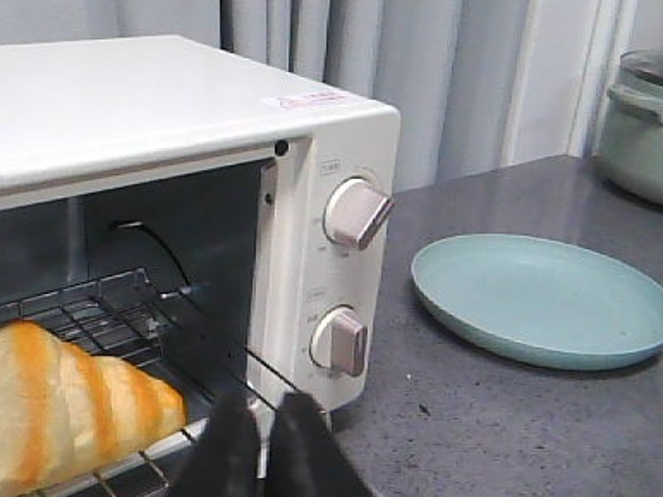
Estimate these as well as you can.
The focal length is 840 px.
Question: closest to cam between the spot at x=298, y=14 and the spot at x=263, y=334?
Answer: It's the spot at x=263, y=334.

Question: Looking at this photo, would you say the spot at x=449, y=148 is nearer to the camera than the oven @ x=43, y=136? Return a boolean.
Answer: False

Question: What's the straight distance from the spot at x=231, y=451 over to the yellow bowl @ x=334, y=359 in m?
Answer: I can't spot any yellow bowl.

